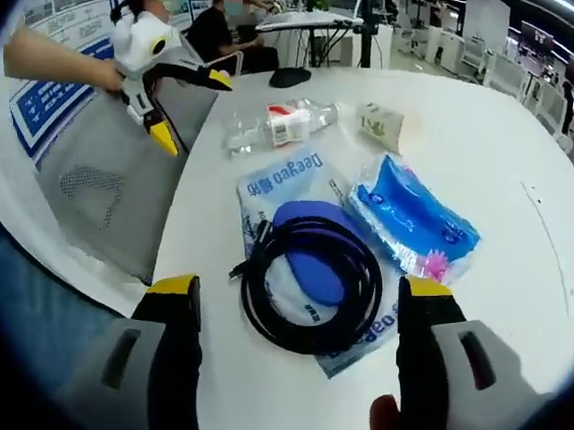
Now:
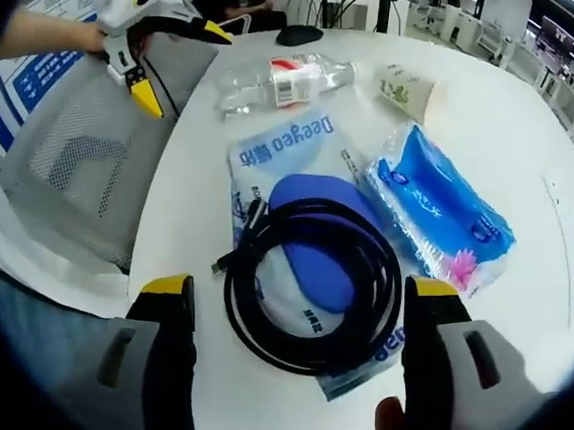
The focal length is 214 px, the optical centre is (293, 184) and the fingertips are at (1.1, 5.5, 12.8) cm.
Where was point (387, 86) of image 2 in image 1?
[366, 122]
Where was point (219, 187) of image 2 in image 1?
[230, 212]
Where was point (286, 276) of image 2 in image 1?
[289, 278]
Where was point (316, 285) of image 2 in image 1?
[314, 284]
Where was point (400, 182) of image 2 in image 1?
[377, 201]
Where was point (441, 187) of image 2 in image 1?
[411, 202]
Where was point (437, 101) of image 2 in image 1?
[410, 131]
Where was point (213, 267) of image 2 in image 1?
[230, 274]
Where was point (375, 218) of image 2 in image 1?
[357, 231]
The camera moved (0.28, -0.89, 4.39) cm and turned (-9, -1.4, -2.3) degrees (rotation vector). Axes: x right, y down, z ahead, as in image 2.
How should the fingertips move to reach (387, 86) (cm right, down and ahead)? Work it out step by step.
In image 1: (366, 122)
Lens distortion: too large to triangulate
Depth by eye ≈ 21.0 cm
Right of the camera ≈ 10.7 cm
Down from the camera ≈ -11.2 cm
Offset = (right, down, depth) − fingertips = (10.7, -11.2, 21.0) − (1.1, 5.5, 12.8) = (9.6, -16.7, 8.2) cm
Would closing now pinch that exact spot? no
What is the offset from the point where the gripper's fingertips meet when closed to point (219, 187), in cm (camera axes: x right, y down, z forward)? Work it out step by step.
In image 1: (230, 212)
Lens distortion: small
Corrected for the turn = (230, 212) rotated by (9, 1.4, 2.3) degrees = (236, 176)
Shift in x = 236 − 219 = 17 px
Pixels from centre = 236 − 293 = -57 px
Depth = (focal length × move right − pixels from centre × move ahead) ÷ shift = (214 × 0.28 − (-57) × 4.39) ÷ 17 = (59.92 − (-250.23)) ÷ 17 = 310.15 ÷ 17 = 18.2 cm
Right of the camera ≈ -6.6 cm
Down from the camera ≈ 0.3 cm
Offset = (right, down, depth) − fingertips = (-6.6, 0.3, 18.2) − (1.1, 5.5, 12.8) = (-7.7, -5.2, 5.4) cm
Would closing now pinch that exact spot? no
